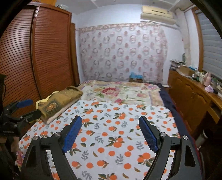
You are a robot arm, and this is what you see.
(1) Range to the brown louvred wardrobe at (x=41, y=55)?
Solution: 26.3 inches
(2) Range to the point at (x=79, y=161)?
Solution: 7.4 inches
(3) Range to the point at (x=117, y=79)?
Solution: 87.2 inches
